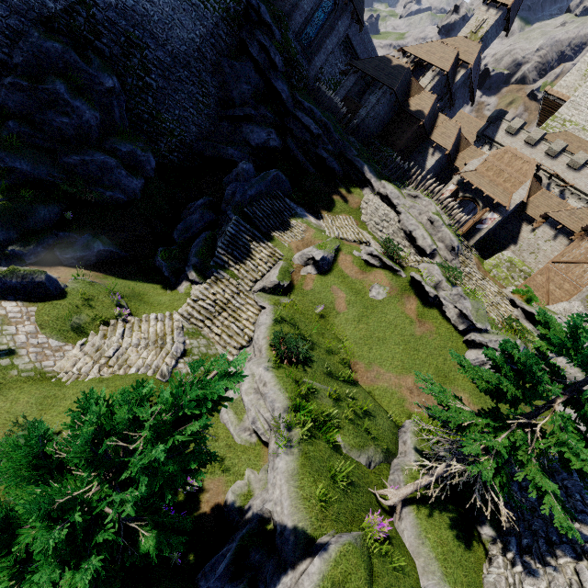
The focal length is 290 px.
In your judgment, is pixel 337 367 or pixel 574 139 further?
pixel 574 139

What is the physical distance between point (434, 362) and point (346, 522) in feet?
37.2

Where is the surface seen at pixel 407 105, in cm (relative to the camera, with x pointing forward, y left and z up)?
(3111, -1201, 1998)

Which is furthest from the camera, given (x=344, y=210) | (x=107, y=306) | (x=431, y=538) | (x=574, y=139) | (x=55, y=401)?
(x=574, y=139)

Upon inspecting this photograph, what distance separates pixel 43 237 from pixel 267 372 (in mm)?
14485

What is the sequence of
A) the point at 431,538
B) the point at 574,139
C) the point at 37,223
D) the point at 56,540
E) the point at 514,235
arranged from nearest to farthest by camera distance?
the point at 56,540
the point at 431,538
the point at 37,223
the point at 514,235
the point at 574,139

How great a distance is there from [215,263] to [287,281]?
169 inches

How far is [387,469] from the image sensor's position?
1073cm

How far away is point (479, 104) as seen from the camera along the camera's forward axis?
249 ft

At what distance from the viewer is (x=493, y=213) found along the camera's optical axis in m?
28.7

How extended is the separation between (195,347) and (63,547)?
10203 millimetres

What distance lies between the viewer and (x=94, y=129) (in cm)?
1711

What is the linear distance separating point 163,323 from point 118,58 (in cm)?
1706

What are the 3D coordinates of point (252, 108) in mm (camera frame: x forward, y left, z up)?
(23391, 3326, 14729)

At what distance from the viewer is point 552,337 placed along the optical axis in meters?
7.26

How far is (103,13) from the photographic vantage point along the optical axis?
1653 cm

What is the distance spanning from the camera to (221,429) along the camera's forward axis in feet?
34.0

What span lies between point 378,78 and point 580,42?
309ft

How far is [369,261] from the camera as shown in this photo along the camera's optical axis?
19.9 metres

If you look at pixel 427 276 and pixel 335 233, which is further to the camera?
pixel 335 233

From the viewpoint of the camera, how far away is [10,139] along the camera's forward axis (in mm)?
14898

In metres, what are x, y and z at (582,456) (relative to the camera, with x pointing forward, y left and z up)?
(6.00, -5.89, -3.31)
